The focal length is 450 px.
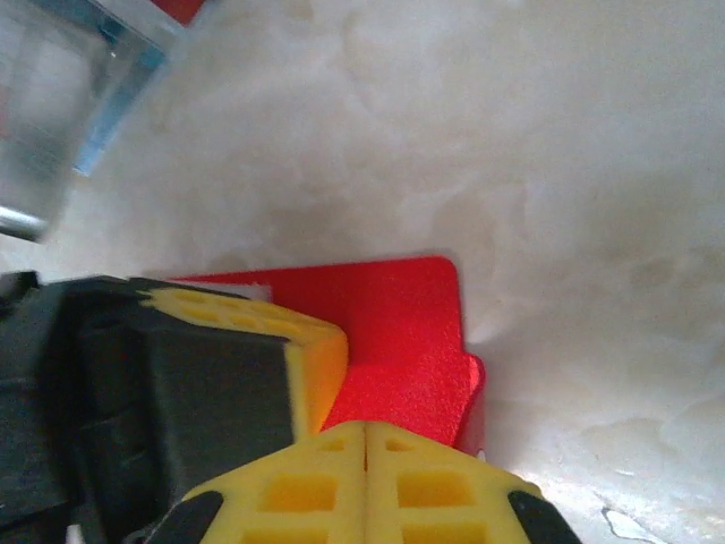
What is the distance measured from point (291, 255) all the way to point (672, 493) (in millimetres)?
133

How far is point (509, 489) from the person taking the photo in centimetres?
6.4

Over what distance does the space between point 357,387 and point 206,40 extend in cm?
14.8

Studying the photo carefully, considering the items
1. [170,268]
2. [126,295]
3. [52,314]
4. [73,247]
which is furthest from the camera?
[73,247]

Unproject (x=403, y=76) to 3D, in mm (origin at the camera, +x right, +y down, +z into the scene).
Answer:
(13, -62, 137)

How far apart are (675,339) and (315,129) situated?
12.4cm

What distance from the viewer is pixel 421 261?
0.455 feet

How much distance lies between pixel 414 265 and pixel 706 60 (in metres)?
0.086

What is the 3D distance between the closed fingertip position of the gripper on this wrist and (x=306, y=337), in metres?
0.043

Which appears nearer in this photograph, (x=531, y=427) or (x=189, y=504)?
(x=189, y=504)

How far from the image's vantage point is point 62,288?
0.116 metres

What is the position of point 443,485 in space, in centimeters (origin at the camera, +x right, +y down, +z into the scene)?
(1.3, 3.3, 7.1)

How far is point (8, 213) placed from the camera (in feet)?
0.276

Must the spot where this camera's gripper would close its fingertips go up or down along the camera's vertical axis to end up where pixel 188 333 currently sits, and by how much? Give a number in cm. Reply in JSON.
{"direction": "up", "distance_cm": 2.2}

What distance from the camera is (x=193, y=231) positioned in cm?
19.3

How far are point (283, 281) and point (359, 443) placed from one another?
9.7cm

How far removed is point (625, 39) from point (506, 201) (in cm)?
4.7

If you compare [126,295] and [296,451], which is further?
[126,295]

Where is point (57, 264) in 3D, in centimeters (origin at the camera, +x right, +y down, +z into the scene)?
(-17.8, -0.7, 25.6)

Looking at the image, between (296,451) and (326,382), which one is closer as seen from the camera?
(296,451)

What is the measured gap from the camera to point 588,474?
12.0cm

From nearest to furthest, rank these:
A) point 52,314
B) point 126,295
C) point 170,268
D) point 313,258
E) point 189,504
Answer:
point 189,504 → point 52,314 → point 126,295 → point 313,258 → point 170,268

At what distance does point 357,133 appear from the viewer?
14.7 centimetres

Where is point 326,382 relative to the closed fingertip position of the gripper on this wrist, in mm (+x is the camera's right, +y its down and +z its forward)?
(-12, -3, 42)

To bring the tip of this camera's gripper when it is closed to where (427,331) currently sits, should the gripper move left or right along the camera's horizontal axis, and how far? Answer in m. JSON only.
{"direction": "right", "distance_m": 0.020}

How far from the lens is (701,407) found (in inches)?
4.17

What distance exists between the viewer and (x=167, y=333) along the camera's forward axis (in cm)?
10.0
